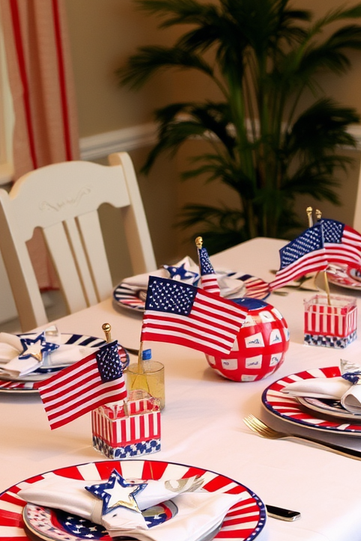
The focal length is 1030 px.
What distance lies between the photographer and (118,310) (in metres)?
2.19

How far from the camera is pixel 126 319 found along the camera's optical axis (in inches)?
84.2

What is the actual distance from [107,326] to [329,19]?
9.05 ft

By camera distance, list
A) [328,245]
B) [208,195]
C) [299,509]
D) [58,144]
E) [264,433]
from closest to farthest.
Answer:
[299,509]
[264,433]
[328,245]
[58,144]
[208,195]

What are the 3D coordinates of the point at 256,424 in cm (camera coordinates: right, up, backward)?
(12, -24, -161)

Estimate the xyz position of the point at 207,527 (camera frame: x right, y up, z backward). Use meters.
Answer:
(0.03, -0.30, -1.21)

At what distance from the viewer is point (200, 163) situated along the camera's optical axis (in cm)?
481

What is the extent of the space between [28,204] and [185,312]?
856mm

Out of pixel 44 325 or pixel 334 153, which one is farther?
pixel 334 153

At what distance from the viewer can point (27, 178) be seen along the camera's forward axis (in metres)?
2.40

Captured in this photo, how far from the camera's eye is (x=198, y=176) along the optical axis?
193 inches

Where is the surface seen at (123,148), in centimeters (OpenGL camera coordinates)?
(-26, 55, -465)

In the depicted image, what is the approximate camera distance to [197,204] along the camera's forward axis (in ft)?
15.8

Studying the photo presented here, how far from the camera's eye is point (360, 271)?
227 cm

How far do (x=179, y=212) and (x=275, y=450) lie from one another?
356 cm

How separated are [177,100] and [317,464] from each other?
3.58m

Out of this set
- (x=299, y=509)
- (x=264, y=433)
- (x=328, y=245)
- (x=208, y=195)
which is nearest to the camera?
(x=299, y=509)

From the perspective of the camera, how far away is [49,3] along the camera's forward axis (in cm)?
396

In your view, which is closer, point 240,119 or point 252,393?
point 252,393

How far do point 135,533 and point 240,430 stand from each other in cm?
43

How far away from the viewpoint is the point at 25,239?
2.33 metres

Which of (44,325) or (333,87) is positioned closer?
(44,325)

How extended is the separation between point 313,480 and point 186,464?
184 millimetres
